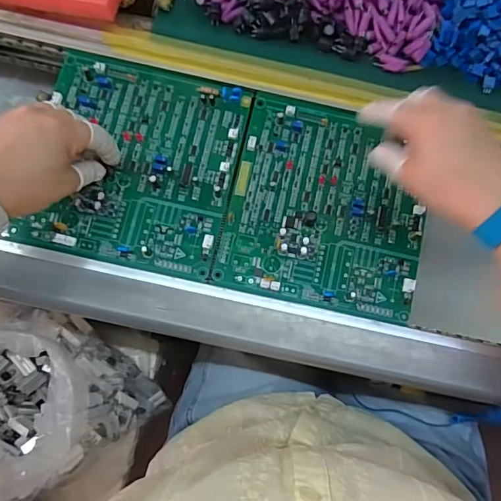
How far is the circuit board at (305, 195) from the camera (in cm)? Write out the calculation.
Endpoints: (231, 189), (423, 231)
Physical span ≈ 18.0 cm
Span in pixels = √((423 − 231)² + (231 − 189)²) = 197 px
Focal length ≈ 460 px
Depth = focal length × physical span / span in pixels = 460 × 18.0 / 197 = 42.0 cm
